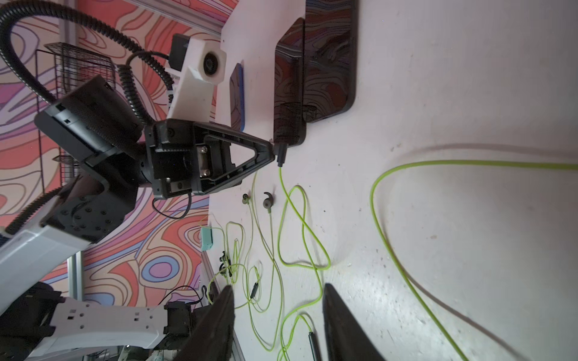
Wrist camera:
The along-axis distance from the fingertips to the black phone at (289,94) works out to 241 mm.
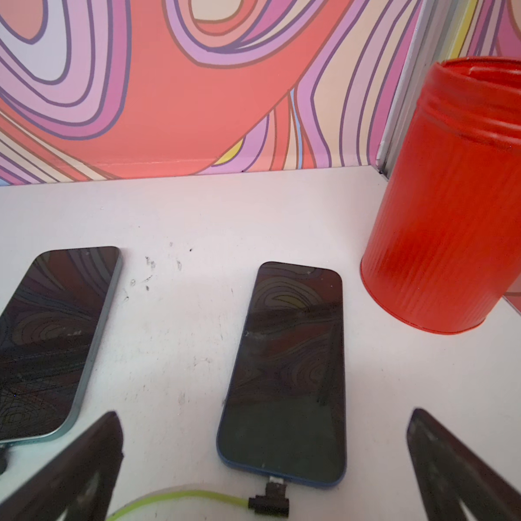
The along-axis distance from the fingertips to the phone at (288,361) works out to 83 mm.
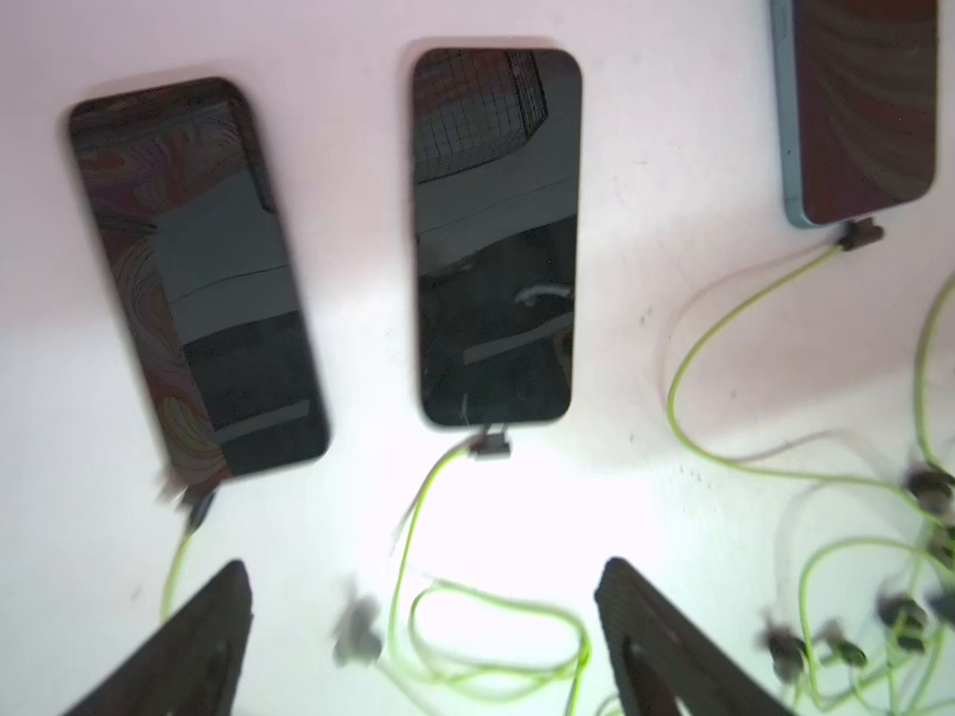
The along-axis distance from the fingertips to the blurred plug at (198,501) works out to 71 mm.
